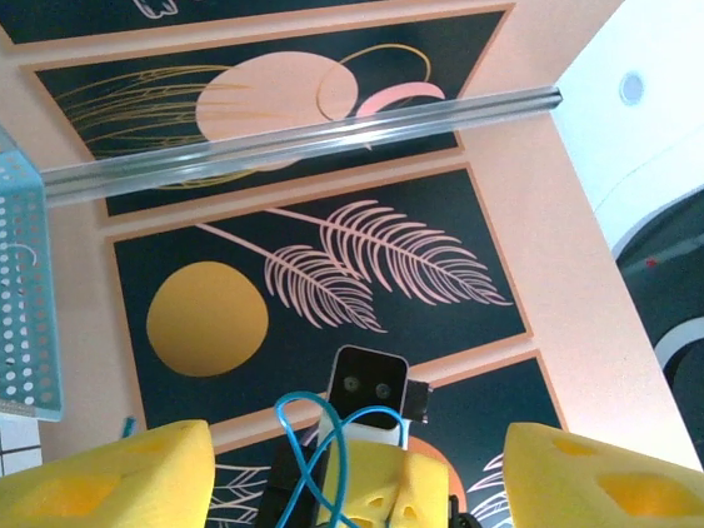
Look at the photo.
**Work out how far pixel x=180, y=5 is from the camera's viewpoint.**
53 cm

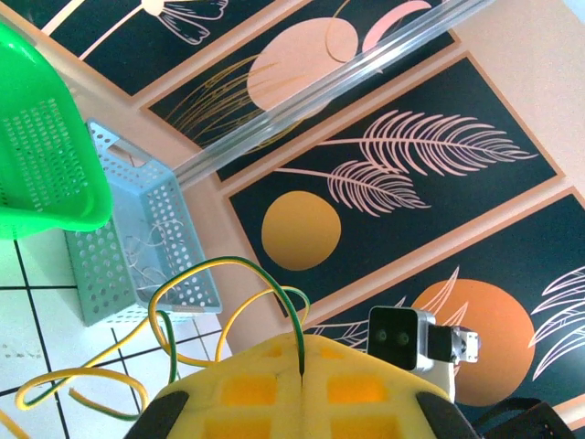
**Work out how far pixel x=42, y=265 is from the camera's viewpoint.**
41 cm

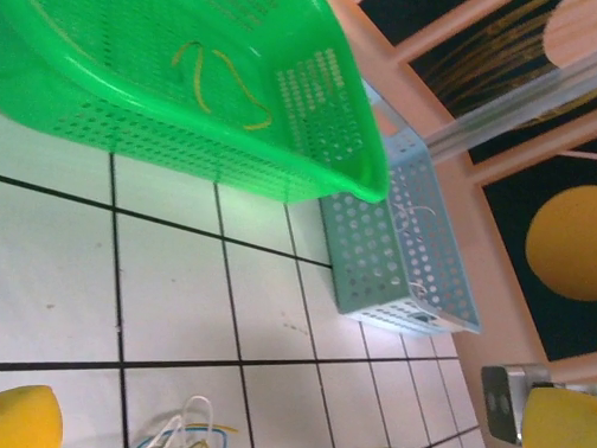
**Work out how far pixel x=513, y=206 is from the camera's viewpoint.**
80 cm

